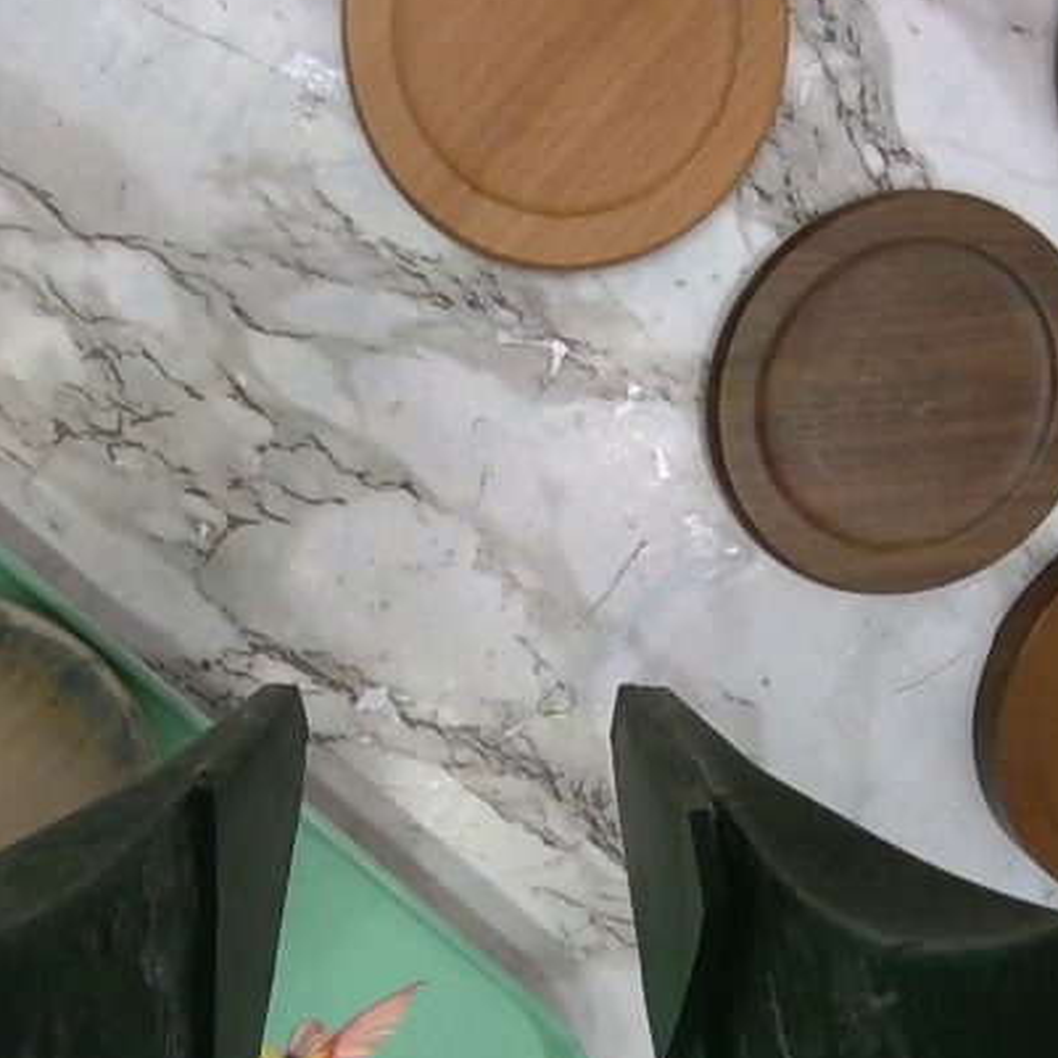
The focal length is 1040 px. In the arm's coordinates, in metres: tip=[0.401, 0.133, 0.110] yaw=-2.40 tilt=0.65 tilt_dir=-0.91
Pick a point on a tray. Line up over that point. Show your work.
Tray: at (476, 1046)
Going straight down, the gripper lands at: (443, 560)
Offset right in the picture ≈ 0.006 m
Offset up in the picture ≈ -0.131 m
Picture right, in the arm's axes = (cos(yaw), sin(yaw)) = (cos(-2.40), sin(-2.40)) = (-0.737, -0.675)
Picture up, in the arm's axes = (-sin(yaw), cos(yaw)) = (0.675, -0.737)
Move = offset right × picture right + offset up × picture up = 0.006 × (-0.737, -0.675) + (-0.131) × (0.675, -0.737) = (-0.093, 0.092) m
New position = tip + move = (0.401, 0.133) + (-0.093, 0.092) = (0.308, 0.225) m
Distance to move = √((-0.093)² + 0.092²) = 0.131 m
Lined up already (within 0.02 m)? 0.131 ≥ 0.02, so no
